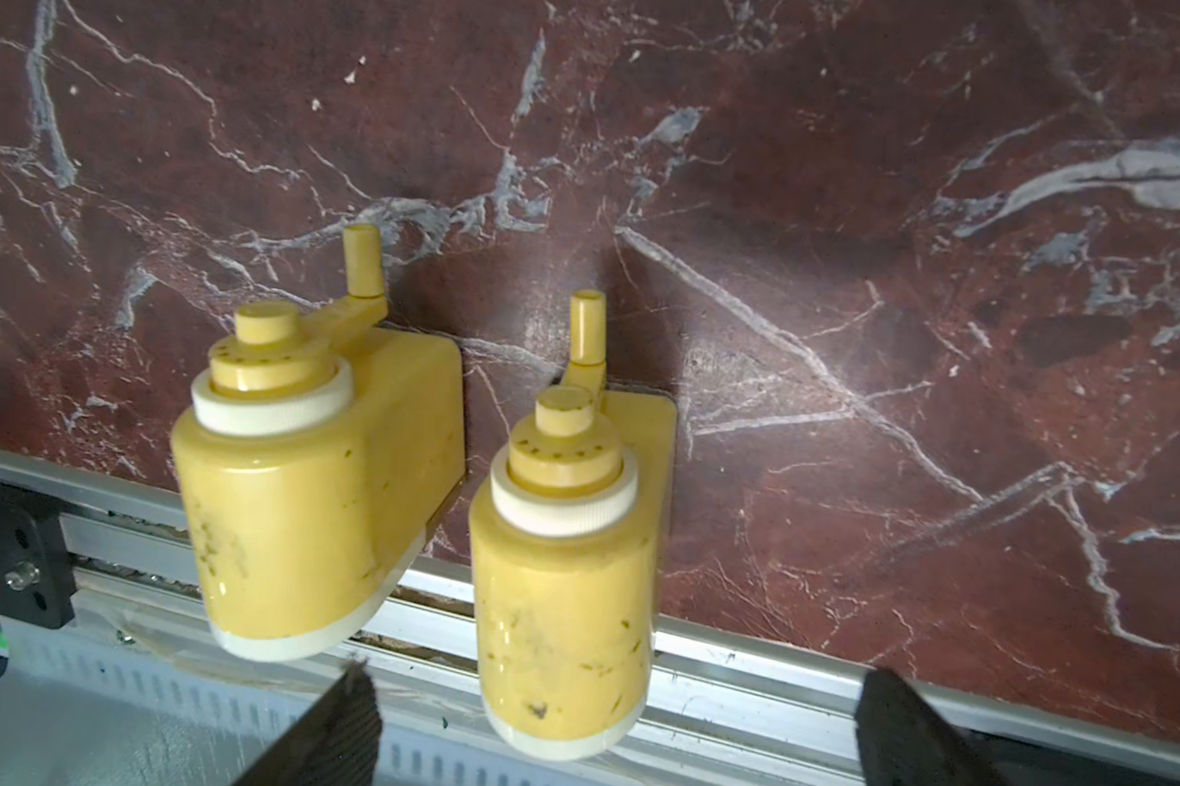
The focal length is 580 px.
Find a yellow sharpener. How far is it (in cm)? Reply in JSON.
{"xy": [315, 443], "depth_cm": 13.9}
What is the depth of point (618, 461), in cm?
13.4
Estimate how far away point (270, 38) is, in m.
0.180
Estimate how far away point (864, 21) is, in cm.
15.1
